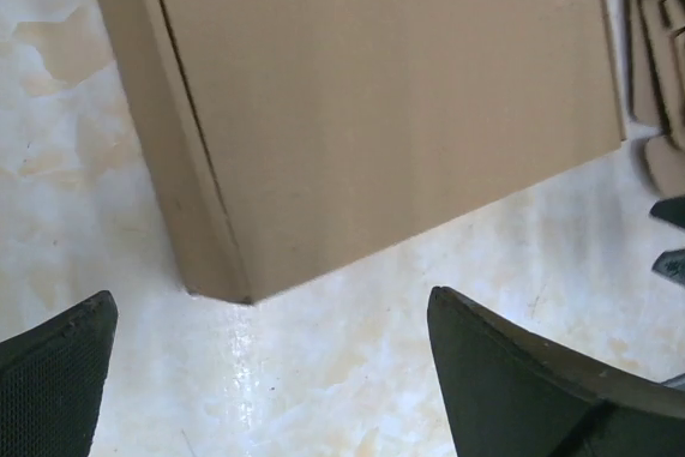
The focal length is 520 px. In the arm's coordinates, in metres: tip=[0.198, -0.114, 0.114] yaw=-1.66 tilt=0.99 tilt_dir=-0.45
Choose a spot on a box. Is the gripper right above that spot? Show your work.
Box: pixel (370, 83)
Going straight down, the gripper lands at: (171, 280)
Gap right in the image ≈ 0.065 m
Gap up in the image ≈ 0.083 m
Image right, in the arm's axes = (cos(yaw), sin(yaw)) = (cos(-1.66), sin(-1.66)) = (-0.089, -0.996)
Image up, in the arm's axes = (-sin(yaw), cos(yaw)) = (0.996, -0.089)
Move = gap right × image right + gap up × image up = 0.065 × (-0.089, -0.996) + 0.083 × (0.996, -0.089) = (0.077, -0.072) m
Target = tip + move = (0.198, -0.114) + (0.077, -0.072) = (0.275, -0.186) m
Distance to move = √(0.077² + (-0.072)²) = 0.105 m
Lined up (within 0.02 m)? 0.105 ≥ 0.02, so no
